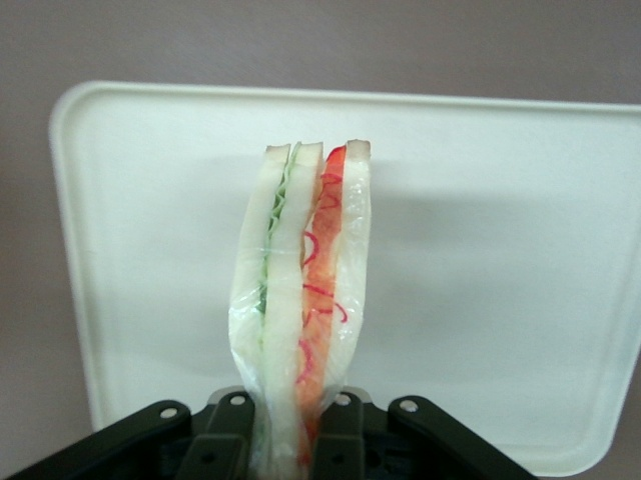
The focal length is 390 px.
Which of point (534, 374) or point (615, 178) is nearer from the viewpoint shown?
point (615, 178)

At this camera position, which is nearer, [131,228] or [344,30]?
[344,30]

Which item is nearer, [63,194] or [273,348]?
[273,348]

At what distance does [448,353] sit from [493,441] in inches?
3.44

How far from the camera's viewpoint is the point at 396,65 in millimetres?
225

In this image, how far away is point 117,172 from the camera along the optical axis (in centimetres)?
24.2

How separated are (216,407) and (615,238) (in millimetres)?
266

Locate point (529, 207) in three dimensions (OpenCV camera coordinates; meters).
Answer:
(0.131, -0.024, 0.246)

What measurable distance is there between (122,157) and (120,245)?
0.058 metres

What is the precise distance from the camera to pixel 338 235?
12.5cm

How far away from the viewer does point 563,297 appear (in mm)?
263

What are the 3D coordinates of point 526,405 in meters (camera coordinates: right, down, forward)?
(0.151, 0.119, 0.287)

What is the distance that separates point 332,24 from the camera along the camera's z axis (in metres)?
0.219

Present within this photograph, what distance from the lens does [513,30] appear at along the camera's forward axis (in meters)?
0.219

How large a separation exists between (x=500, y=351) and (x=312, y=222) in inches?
8.36

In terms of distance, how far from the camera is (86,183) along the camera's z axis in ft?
0.799

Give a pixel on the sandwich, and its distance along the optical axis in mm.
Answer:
(300, 311), 119 mm

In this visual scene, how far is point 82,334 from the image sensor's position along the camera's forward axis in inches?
10.74
